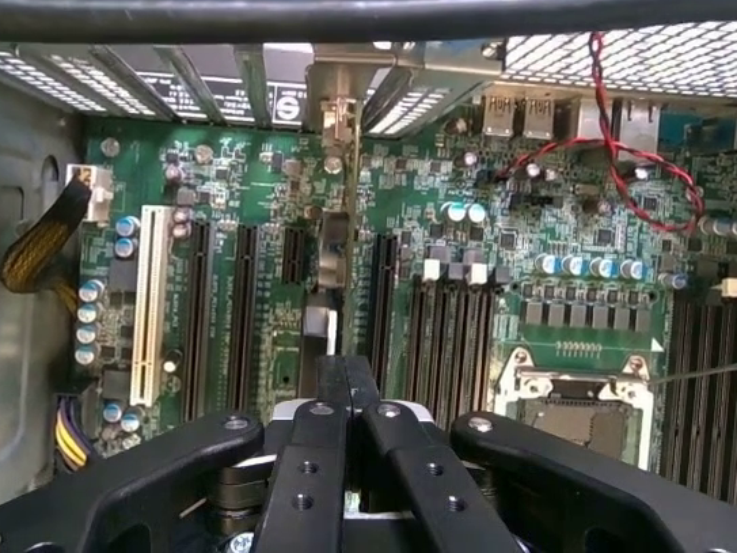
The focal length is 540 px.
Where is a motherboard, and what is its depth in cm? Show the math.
Position in the image: (517, 295)
Edges: (80, 269), (721, 285)
Apparent size = sqrt((721 - 80)**2 + (285 - 269)**2) = 641 px
Actual size ~ 28.9 cm
Depth = focal length * actual size / apparent size = 540 * 28.9 / 641 = 24.3 cm
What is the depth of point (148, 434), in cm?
23.9
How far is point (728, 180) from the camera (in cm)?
24.8
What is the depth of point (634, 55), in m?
0.167
